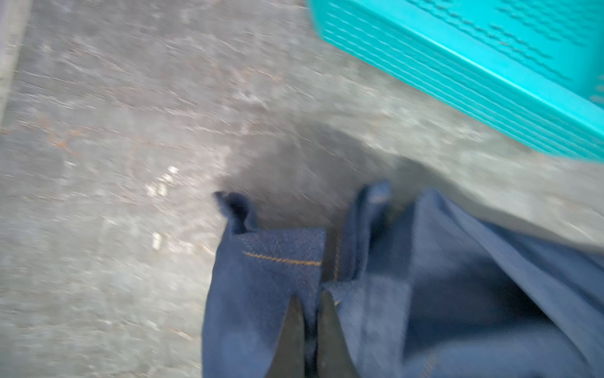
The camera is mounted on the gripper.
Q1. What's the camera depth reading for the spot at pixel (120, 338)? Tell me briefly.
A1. 0.216 metres, roughly.

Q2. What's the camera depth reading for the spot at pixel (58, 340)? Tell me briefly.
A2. 0.213 metres, roughly.

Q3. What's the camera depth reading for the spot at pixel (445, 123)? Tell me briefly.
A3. 0.226 metres, roughly.

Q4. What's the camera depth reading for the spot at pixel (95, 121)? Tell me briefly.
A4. 0.205 metres, roughly.

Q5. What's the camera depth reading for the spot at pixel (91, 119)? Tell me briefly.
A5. 0.205 metres, roughly.

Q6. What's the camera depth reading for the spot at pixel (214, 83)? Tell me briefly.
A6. 0.210 metres, roughly.

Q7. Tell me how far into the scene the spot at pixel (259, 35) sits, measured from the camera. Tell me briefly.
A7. Depth: 0.211 metres.

